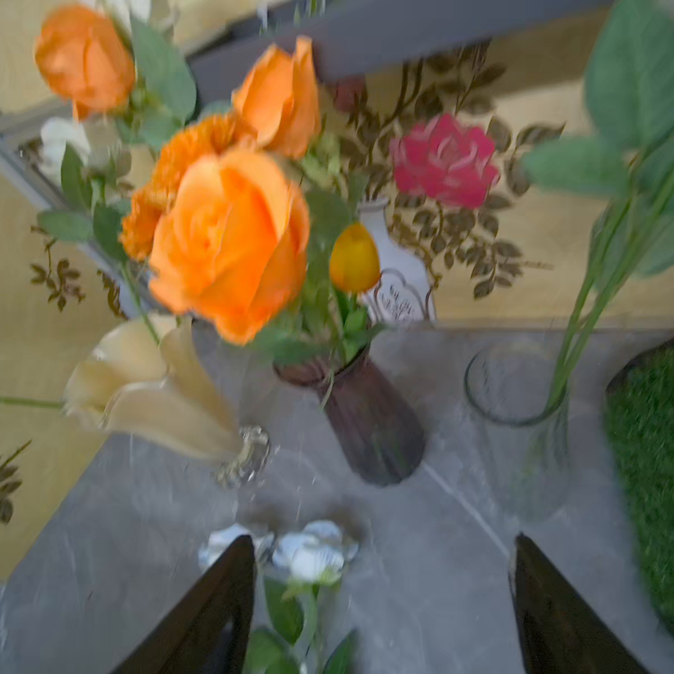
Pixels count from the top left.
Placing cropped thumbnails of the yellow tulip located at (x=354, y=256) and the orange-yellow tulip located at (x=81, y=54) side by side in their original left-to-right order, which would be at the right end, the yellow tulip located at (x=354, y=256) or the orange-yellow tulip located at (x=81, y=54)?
The yellow tulip.

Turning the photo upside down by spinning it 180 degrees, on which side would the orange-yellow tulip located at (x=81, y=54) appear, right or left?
Right.

